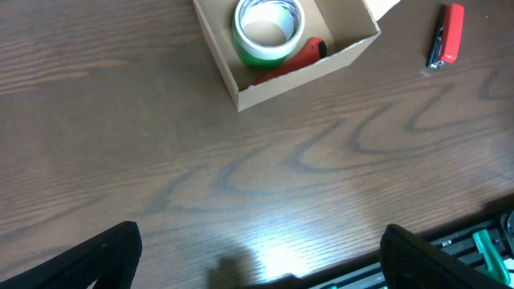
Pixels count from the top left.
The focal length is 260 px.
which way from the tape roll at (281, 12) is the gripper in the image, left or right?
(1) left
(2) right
1
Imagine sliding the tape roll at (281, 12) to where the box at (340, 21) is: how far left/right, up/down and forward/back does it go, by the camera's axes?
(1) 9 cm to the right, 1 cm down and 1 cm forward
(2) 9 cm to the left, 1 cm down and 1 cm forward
1
